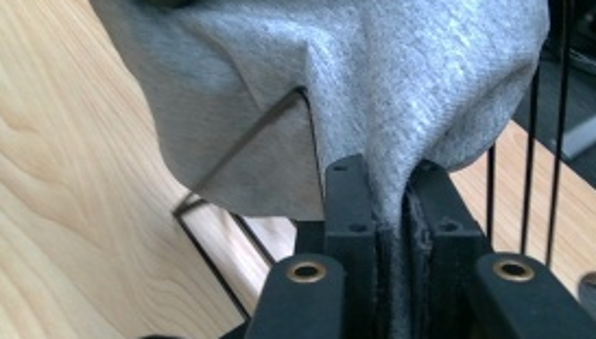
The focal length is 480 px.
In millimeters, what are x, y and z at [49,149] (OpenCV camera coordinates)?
(-167, -14, 336)

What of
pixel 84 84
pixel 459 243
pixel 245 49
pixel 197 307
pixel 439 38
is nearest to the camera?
pixel 459 243

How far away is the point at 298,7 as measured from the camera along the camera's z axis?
0.142 metres

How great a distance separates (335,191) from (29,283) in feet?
0.824

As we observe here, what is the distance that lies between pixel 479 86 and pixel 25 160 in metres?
0.319

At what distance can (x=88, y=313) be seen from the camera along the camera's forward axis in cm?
27.0

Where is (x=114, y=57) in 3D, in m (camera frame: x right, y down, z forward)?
(-0.148, -0.091, 0.400)

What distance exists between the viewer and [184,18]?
0.159m

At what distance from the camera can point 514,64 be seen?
0.096 meters

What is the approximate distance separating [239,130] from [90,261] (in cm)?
16.5

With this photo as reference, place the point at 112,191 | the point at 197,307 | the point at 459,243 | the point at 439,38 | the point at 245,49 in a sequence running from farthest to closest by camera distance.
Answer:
the point at 112,191 > the point at 197,307 > the point at 245,49 > the point at 439,38 > the point at 459,243

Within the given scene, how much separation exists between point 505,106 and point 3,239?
29.2 cm

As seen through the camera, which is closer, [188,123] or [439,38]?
[439,38]

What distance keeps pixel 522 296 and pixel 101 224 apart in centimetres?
28.8

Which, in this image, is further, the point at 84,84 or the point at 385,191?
the point at 84,84

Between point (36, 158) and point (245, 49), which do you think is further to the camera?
point (36, 158)

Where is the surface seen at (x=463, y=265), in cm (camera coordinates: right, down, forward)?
(2.6, 1.5, 7.3)

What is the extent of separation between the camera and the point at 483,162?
0.378 m

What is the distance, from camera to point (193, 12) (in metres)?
0.158

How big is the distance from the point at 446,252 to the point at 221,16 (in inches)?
4.33

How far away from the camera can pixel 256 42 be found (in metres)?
0.141

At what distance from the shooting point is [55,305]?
0.891 feet

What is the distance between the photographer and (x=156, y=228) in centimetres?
30.8
